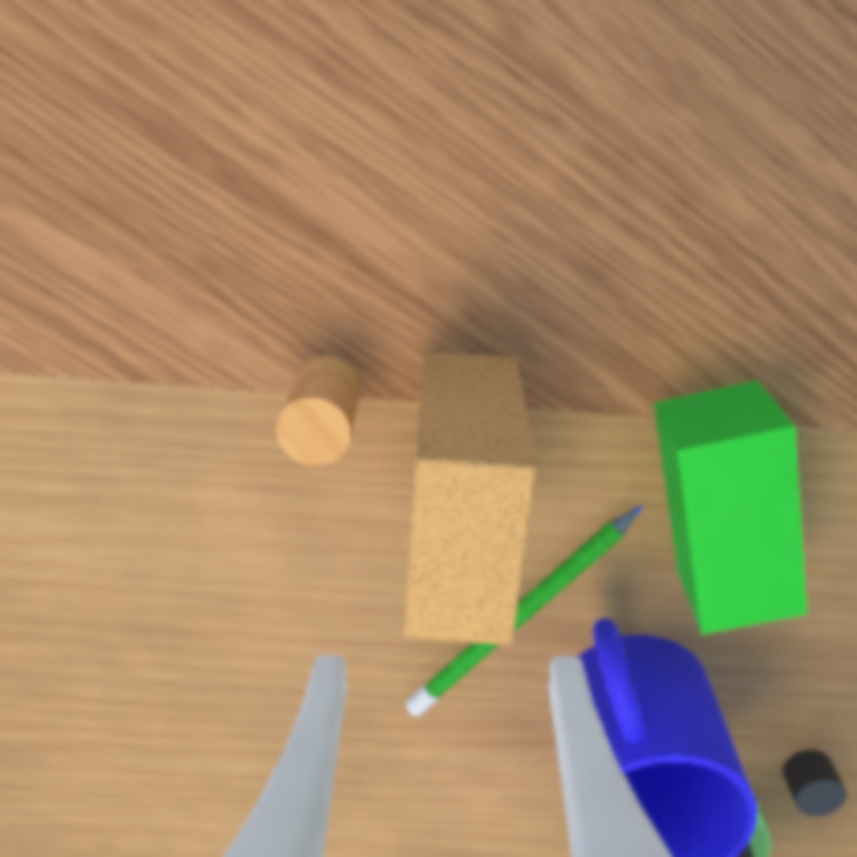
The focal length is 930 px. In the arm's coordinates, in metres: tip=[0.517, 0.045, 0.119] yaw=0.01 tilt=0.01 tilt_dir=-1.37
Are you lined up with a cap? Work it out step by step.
Cap: pixel (814, 782)
Going straight down, the gripper lands at: (447, 329)
Gap right in the image ≈ 0.172 m
Gap up in the image ≈ -0.212 m
Image right, in the arm's axes = (cos(yaw), sin(yaw)) = (cos(0.01), sin(0.01)) = (1.000, 0.010)
Image up, in the arm's axes = (-sin(yaw), cos(yaw)) = (-0.010, 1.000)
Move = gap right × image right + gap up × image up = 0.172 × (1.000, 0.010) + (-0.212) × (-0.010, 1.000) = (0.174, -0.210) m
Target = tip + move = (0.517, 0.045) + (0.174, -0.210) = (0.691, -0.165) m
Length of the move = √(0.174² + (-0.210)²) = 0.273 m
Lined up (within 0.02 m)? 0.273 ≥ 0.02, so no
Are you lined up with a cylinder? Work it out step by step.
Cylinder: pixel (318, 410)
Going straight down, the gripper lands at: (447, 329)
Gap right in the image ≈ -0.045 m
Gap up in the image ≈ -0.015 m
Image right, in the arm's axes = (cos(yaw), sin(yaw)) = (cos(0.01), sin(0.01)) = (1.000, 0.010)
Image up, in the arm's axes = (-sin(yaw), cos(yaw)) = (-0.010, 1.000)
Move = gap right × image right + gap up × image up = -0.045 × (1.000, 0.010) + (-0.015) × (-0.010, 1.000) = (-0.045, -0.015) m
Target = tip + move = (0.517, 0.045) + (-0.045, -0.015) = (0.472, 0.030) m
Length of the move = √((-0.045)² + (-0.015)²) = 0.047 m
Lined up (within 0.02 m)? 0.047 ≥ 0.02, so no
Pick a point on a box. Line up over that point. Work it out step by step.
Box: pixel (470, 500)
Going straight down, the gripper lands at: (447, 329)
Gap right in the image ≈ 0.007 m
Gap up in the image ≈ -0.022 m
Image right, in the arm's axes = (cos(yaw), sin(yaw)) = (cos(0.01), sin(0.01)) = (1.000, 0.010)
Image up, in the arm's axes = (-sin(yaw), cos(yaw)) = (-0.010, 1.000)
Move = gap right × image right + gap up × image up = 0.007 × (1.000, 0.010) + (-0.022) × (-0.010, 1.000) = (0.007, -0.022) m
Target = tip + move = (0.517, 0.045) + (0.007, -0.022) = (0.524, 0.023) m
Length of the move = √(0.007² + (-0.022)²) = 0.023 m
Lined up before moving (within 0.02 m)? 0.023 ≥ 0.02, so no
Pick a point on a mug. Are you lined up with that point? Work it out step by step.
Mug: pixel (671, 730)
Going straight down, the gripper lands at: (447, 329)
Gap right in the image ≈ 0.088 m
Gap up in the image ≈ -0.142 m
Image right, in the arm's axes = (cos(yaw), sin(yaw)) = (cos(0.01), sin(0.01)) = (1.000, 0.010)
Image up, in the arm's axes = (-sin(yaw), cos(yaw)) = (-0.010, 1.000)
Move = gap right × image right + gap up × image up = 0.088 × (1.000, 0.010) + (-0.142) × (-0.010, 1.000) = (0.089, -0.141) m
Target = tip + move = (0.517, 0.045) + (0.089, -0.141) = (0.606, -0.096) m
Length of the move = √(0.089² + (-0.141)²) = 0.167 m
Lined up (within 0.02 m)? 0.167 ≥ 0.02, so no
